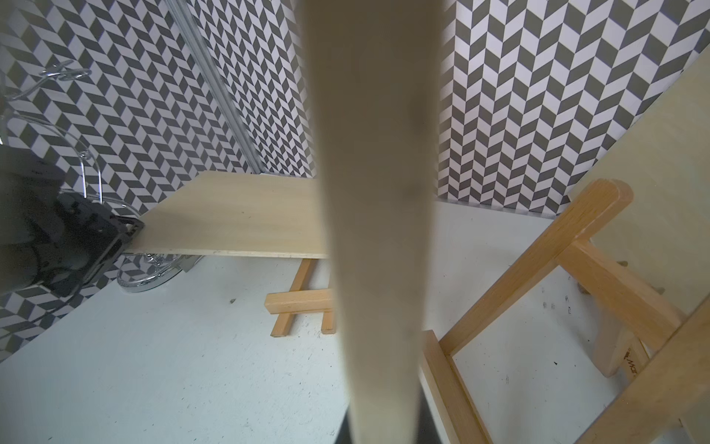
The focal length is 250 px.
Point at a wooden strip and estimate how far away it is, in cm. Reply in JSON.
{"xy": [605, 198], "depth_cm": 15.3}
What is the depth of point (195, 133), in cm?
71.5
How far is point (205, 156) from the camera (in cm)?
76.0
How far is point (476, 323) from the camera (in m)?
0.241
